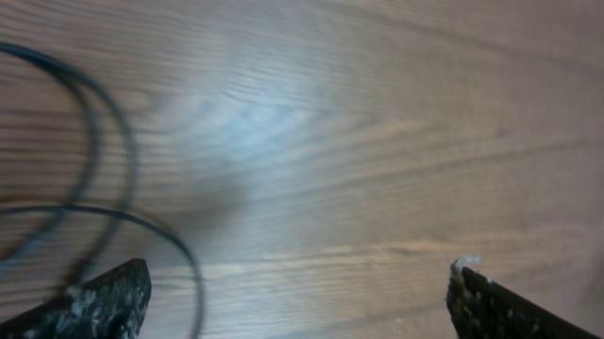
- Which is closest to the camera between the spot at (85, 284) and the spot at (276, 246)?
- the spot at (85, 284)
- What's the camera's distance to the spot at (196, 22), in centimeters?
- 21.1 cm
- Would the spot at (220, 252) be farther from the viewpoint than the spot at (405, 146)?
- no
